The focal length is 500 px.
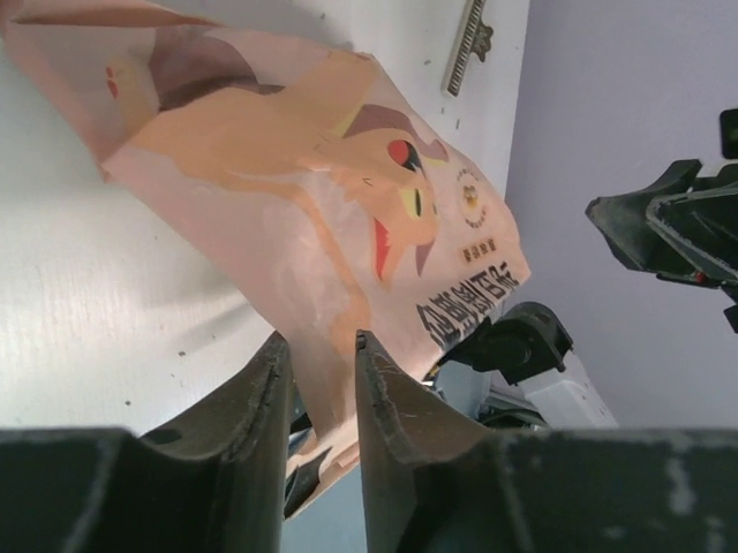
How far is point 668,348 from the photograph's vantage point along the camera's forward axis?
0.779 meters

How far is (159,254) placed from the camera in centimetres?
26.6

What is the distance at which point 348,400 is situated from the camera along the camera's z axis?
0.502 ft

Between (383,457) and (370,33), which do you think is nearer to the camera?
(383,457)

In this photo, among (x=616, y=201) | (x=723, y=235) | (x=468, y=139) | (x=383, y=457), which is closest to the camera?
(x=383, y=457)

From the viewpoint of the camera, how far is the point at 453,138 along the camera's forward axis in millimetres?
567

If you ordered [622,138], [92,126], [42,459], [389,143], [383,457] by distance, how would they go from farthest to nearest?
[622,138] > [389,143] > [92,126] > [383,457] > [42,459]

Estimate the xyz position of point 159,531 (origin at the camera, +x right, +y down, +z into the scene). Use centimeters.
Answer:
(-1.9, 2.3, 4.3)

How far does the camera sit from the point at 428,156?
274 mm

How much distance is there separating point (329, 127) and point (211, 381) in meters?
0.189

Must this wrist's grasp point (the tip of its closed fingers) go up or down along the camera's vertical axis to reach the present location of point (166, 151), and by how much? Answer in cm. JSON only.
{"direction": "up", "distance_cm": 6.4}

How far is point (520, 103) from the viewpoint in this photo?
2.588 feet

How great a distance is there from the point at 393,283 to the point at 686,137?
0.667 meters

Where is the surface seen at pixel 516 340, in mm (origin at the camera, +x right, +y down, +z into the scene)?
(149, 66, 520)

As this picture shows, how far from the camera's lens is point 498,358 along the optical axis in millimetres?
536

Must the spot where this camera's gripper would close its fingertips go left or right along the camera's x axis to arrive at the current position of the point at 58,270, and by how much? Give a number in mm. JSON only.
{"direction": "left", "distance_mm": 131}

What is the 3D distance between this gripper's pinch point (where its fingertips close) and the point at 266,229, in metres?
0.044

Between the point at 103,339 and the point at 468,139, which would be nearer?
the point at 103,339

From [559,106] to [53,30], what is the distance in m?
0.722

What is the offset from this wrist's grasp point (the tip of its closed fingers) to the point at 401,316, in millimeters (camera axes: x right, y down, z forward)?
(27, -3, 51)

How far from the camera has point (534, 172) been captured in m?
0.810

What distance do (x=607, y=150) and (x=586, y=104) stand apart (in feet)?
0.241

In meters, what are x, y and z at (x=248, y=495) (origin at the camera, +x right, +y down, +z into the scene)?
(-0.017, 0.031, 0.068)

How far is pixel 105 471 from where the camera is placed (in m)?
0.032

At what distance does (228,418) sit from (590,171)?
79.2cm

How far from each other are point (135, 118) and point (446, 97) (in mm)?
397

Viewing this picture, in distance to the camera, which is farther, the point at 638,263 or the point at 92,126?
the point at 638,263
